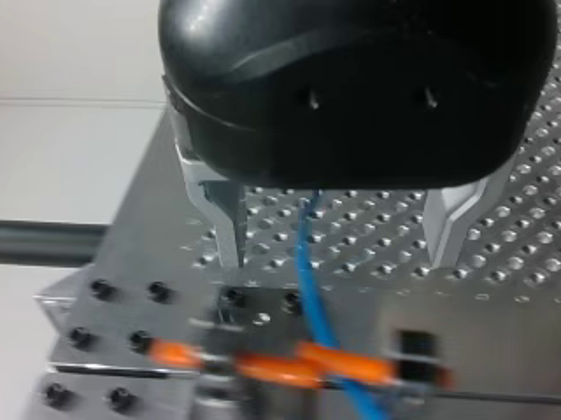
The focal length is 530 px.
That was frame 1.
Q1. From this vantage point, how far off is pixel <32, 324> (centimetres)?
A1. 112.7 cm.

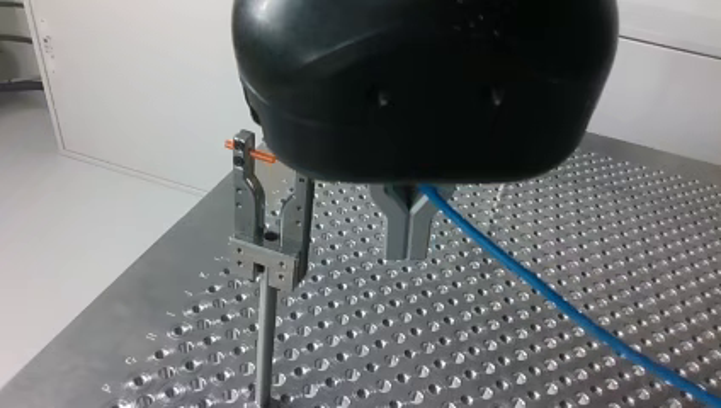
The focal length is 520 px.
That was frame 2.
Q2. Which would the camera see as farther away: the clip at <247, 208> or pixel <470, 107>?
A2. The clip at <247, 208>.

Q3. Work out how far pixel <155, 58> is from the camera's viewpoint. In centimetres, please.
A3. 134.5 cm.

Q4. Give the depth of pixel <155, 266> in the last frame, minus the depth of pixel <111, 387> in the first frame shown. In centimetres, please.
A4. 11.7 cm.

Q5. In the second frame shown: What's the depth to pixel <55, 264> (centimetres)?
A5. 128.9 cm.

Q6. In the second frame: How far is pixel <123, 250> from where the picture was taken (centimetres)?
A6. 135.5 cm.

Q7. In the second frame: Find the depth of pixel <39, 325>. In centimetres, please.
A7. 114.6 cm.

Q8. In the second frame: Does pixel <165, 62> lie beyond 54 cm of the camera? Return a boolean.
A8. True

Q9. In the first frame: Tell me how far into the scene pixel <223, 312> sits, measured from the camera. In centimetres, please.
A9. 26.8 cm.

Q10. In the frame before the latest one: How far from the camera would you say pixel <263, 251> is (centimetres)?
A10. 30.2 cm.

